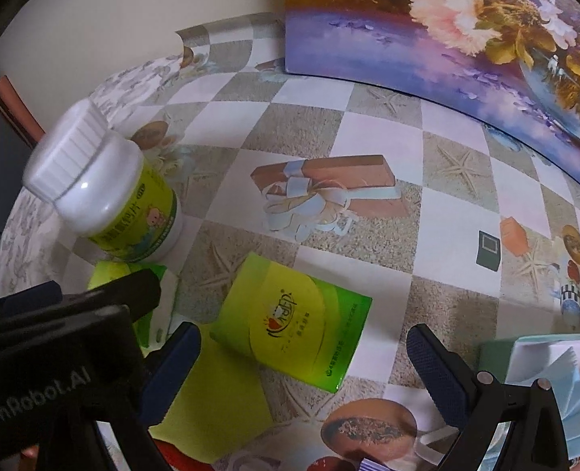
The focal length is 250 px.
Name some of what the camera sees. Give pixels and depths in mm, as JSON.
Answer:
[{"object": "white bottle", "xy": [108, 193], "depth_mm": 90}, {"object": "green tissue pack", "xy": [293, 322], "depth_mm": 101}]

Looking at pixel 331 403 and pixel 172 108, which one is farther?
pixel 172 108

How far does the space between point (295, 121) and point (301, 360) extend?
172mm

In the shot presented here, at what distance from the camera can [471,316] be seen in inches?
4.34

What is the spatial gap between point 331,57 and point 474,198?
18.0 cm

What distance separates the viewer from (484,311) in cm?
11.0

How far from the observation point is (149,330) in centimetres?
10.7

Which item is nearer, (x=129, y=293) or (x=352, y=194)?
(x=129, y=293)

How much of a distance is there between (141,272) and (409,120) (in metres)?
0.219

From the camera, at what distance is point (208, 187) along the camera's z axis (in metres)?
0.167

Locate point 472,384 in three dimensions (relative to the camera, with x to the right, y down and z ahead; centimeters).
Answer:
(5.8, 4.7, 5.2)

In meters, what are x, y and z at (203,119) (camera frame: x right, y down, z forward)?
(-0.081, -0.109, 0.204)

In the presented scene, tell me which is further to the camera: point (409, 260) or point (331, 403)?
point (409, 260)

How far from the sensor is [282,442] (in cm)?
9.6

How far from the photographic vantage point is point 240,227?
150 mm

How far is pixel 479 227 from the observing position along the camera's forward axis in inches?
5.17

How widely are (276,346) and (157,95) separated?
0.317 m

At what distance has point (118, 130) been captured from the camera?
0.228 metres
